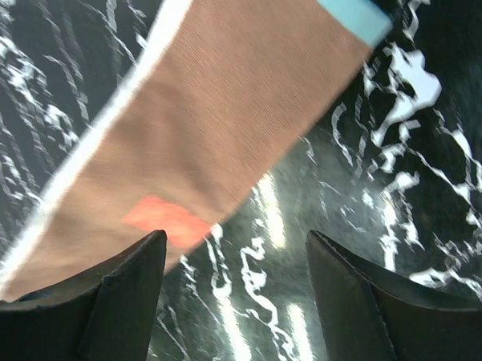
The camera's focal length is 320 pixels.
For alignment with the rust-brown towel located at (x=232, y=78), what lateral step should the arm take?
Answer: Left: 0.002 meters
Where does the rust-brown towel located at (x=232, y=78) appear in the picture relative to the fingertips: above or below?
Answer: Above
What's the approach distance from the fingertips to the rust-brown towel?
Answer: Roughly 0.129 meters
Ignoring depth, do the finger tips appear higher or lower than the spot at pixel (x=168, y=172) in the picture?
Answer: Lower
